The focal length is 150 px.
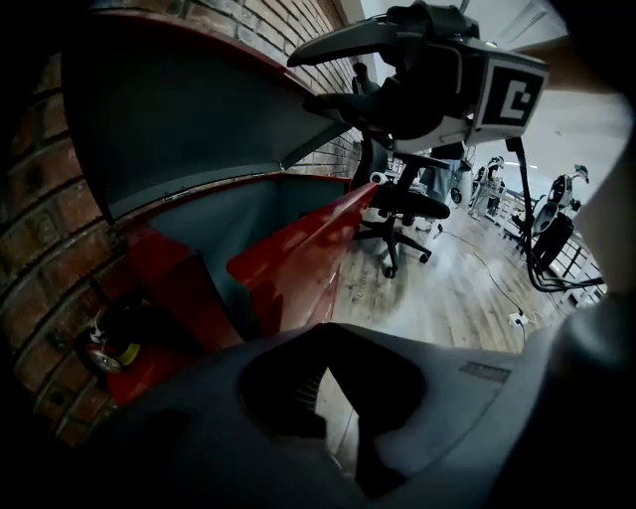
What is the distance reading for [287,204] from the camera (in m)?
0.374

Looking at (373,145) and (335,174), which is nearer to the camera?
(373,145)

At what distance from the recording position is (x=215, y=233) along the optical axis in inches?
8.90

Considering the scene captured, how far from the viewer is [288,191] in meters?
0.352

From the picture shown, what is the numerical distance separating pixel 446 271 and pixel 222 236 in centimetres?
127.1

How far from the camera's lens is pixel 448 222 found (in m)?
1.822

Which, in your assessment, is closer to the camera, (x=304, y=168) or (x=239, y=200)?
(x=239, y=200)

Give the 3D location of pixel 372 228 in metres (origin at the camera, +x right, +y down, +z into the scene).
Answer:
(0.393, -0.175, 1.117)

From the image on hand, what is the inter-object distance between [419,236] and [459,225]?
129.5 centimetres

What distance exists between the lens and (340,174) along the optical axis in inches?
40.14

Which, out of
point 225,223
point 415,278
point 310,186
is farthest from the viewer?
point 415,278

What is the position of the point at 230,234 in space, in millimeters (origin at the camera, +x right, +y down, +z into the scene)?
(-174, -32, 258)

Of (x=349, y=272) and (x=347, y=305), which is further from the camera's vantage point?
(x=349, y=272)

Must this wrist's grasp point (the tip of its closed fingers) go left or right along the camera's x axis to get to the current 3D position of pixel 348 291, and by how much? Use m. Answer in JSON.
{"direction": "right", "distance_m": 0.126}

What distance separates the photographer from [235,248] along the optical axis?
0.909 ft

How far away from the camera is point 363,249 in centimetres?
105.3

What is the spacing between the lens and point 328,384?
0.395 m

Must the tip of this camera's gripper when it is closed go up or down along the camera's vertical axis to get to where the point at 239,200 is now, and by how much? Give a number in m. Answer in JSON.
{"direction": "up", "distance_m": 0.150}

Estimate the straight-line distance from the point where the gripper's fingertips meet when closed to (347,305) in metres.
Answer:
0.590

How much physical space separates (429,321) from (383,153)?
3.307 feet

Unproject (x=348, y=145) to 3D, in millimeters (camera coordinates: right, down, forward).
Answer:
(212, -828, 1028)

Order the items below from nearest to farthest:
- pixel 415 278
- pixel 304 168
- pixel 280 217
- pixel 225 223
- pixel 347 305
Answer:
1. pixel 225 223
2. pixel 280 217
3. pixel 304 168
4. pixel 347 305
5. pixel 415 278

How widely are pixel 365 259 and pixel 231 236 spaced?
0.831 meters

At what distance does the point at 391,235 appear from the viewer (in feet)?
3.078

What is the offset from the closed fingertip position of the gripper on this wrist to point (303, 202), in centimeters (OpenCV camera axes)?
(-5.1, -17.2, 24.4)

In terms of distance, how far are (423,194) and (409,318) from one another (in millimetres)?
589

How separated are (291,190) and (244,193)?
11.8 centimetres
